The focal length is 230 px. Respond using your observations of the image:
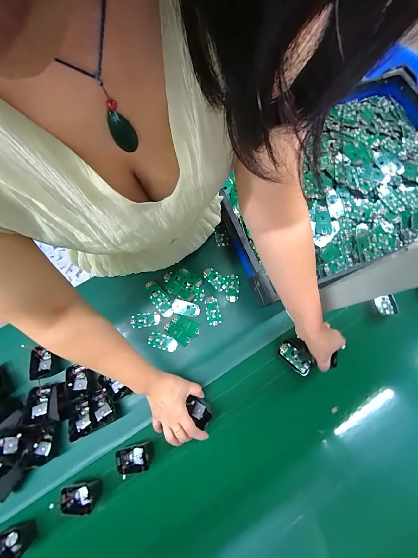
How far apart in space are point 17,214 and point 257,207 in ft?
0.792

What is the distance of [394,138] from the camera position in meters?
0.587

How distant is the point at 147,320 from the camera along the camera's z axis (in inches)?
20.53

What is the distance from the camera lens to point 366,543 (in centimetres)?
63.8

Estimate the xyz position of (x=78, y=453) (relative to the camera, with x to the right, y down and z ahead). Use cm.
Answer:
(-26.3, 34.9, 46.1)

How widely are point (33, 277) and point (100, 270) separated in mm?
224

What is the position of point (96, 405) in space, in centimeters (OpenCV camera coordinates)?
(-22.5, 25.3, 46.1)

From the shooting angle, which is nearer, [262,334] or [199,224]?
[199,224]

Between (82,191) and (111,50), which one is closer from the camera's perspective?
(111,50)

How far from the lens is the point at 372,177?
54.3cm

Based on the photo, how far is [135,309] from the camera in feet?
1.730

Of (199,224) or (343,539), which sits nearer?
(199,224)

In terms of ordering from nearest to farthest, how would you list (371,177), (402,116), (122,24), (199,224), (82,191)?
(122,24) < (82,191) < (199,224) < (371,177) < (402,116)

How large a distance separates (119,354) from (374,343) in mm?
1101

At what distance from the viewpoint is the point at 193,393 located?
0.430 metres

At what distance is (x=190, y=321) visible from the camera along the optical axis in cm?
51.7

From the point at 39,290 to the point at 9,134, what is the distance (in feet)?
0.606

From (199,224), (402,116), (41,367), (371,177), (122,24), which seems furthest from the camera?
(402,116)

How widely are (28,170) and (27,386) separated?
0.547m

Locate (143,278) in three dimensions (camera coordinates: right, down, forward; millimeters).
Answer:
(-154, -2, 541)

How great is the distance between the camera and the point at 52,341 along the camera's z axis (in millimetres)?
293

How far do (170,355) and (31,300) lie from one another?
304 millimetres

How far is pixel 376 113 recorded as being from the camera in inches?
25.10
